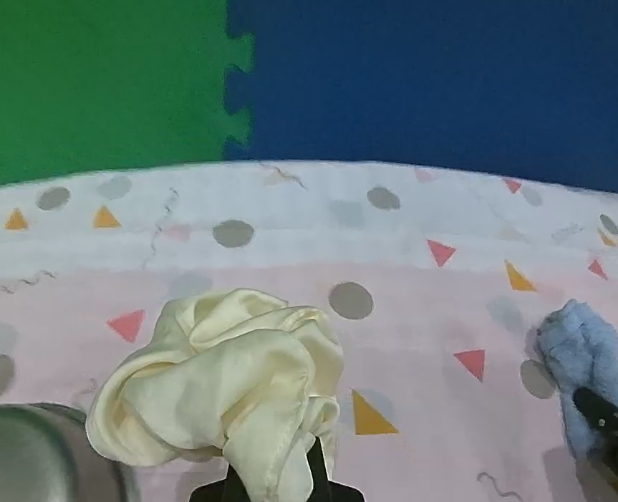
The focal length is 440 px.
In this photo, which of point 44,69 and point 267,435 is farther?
point 44,69

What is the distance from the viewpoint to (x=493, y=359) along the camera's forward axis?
0.282m

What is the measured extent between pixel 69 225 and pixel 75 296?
7.9 centimetres

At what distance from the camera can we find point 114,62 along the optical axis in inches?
12.91

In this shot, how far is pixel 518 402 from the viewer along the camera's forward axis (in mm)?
258

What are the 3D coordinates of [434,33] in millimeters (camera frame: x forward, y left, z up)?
(359, -114, 203)

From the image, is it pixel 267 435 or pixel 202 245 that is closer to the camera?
pixel 267 435

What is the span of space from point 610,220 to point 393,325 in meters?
0.379

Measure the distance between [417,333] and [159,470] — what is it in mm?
185

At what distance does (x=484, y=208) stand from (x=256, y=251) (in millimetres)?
233

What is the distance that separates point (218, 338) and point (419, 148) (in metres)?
0.374

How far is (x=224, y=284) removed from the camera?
0.295 metres

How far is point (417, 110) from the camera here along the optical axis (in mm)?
411

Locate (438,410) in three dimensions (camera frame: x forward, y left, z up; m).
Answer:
(0.246, -0.080, -0.093)

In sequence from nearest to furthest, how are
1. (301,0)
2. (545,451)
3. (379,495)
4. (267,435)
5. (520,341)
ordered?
(267,435) → (379,495) → (545,451) → (520,341) → (301,0)

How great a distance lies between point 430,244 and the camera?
14.01 inches

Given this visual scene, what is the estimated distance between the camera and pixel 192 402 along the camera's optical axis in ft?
0.315

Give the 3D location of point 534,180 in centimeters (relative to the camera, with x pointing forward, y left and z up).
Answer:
(48.1, -27.0, 9.6)

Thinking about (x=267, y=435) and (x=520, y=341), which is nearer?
(x=267, y=435)

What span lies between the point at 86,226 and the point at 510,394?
33.9 centimetres

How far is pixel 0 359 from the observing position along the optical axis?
0.227 metres

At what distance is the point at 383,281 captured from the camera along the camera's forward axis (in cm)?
31.9

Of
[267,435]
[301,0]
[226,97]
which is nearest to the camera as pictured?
[267,435]
